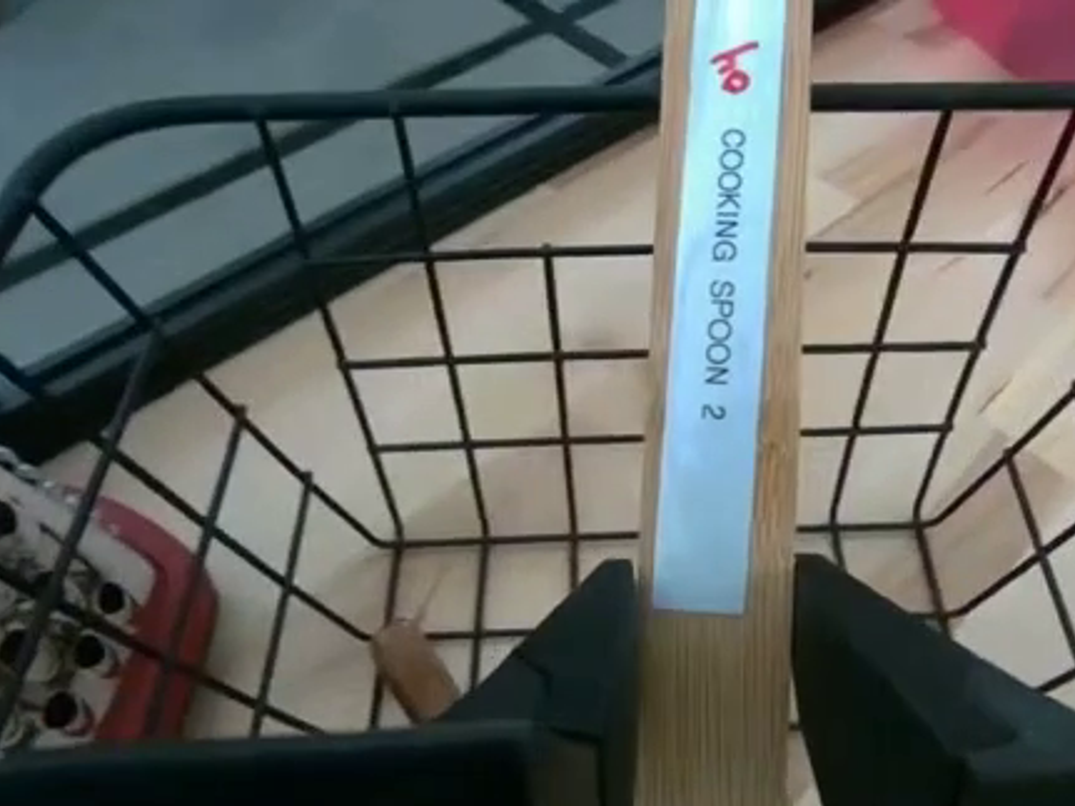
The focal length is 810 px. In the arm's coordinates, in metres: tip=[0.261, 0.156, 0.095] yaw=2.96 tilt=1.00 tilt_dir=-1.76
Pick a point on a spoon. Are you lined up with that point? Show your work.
Spoon: pixel (722, 328)
Going straight down, the gripper lands at: (733, 598)
Gap right in the picture ≈ -0.003 m
Gap up in the picture ≈ 0.025 m
Picture right, in the arm's axes = (cos(yaw), sin(yaw)) = (cos(2.96), sin(2.96)) = (-0.984, 0.181)
Picture up, in the arm's axes = (-sin(yaw), cos(yaw)) = (-0.181, -0.984)
Move = gap right * picture right + gap up * picture up = -0.003 * (-0.984, 0.181) + 0.025 * (-0.181, -0.984) = (-0.002, -0.025) m
Target = tip + move = (0.261, 0.156) + (-0.002, -0.025) = (0.259, 0.131) m
Distance to move = sqrt((-0.002)^2 + (-0.025)^2) = 0.025 m
Lined up (within 0.02 m)? 0.025 >= 0.02, so no
